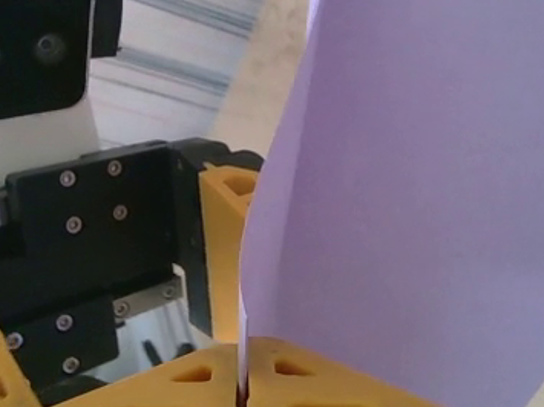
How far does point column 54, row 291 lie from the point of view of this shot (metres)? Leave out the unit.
0.186
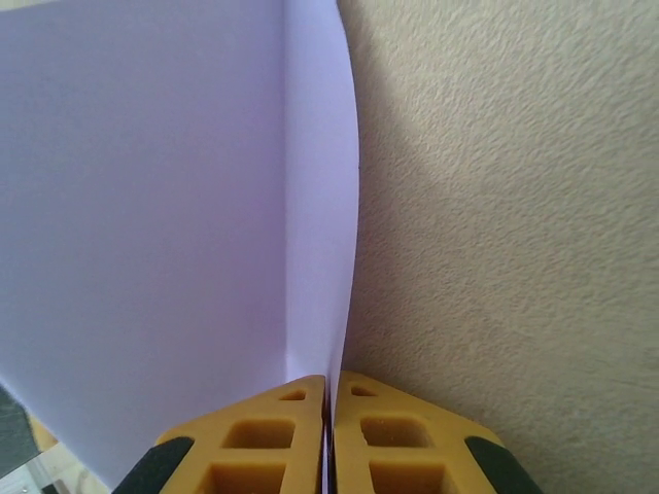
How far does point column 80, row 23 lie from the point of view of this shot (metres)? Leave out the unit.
0.100
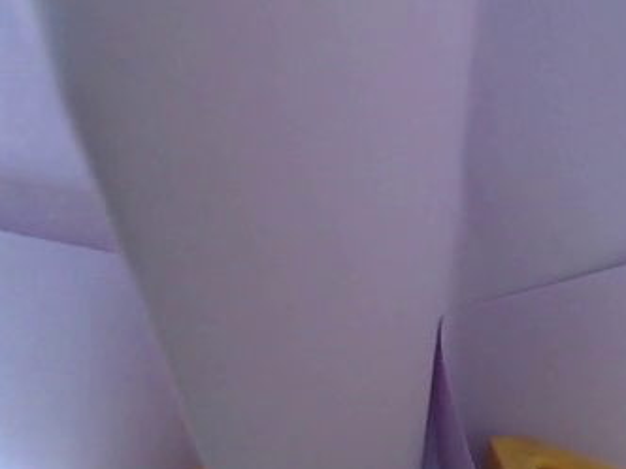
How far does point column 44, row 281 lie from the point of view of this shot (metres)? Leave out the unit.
0.101
